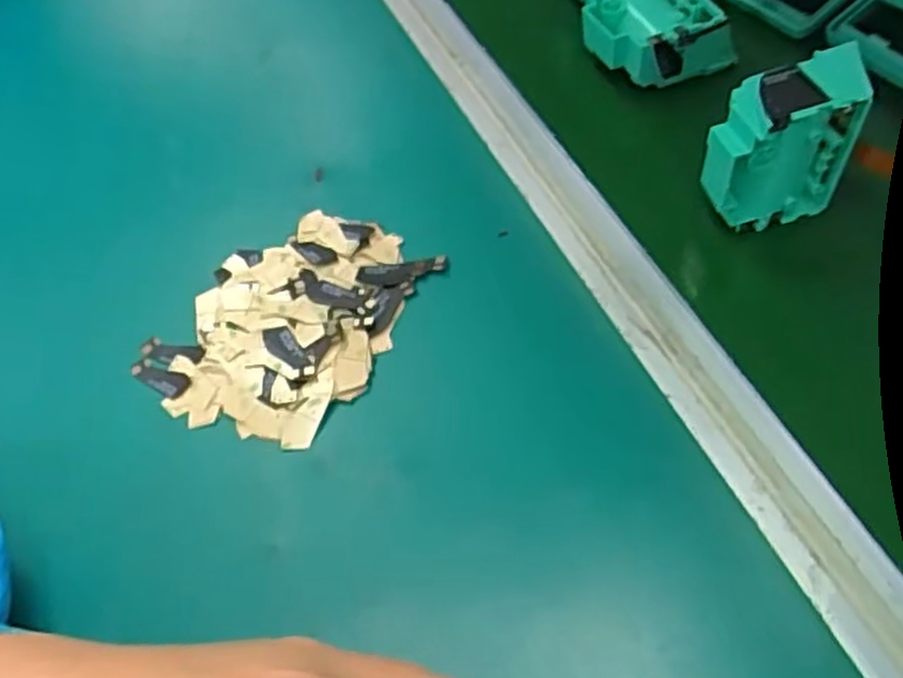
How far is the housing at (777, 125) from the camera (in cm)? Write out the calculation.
Edge pixels: (855, 42), (728, 226)
Physical span ≈ 11.1 cm
Span in the image = √((855 - 728)² + (226 - 42)²) = 224 px
Focal length ≈ 780 px
Distance from the camera = focal length × physical span / span in the image = 780 × 11.1 / 224 = 38.7 cm
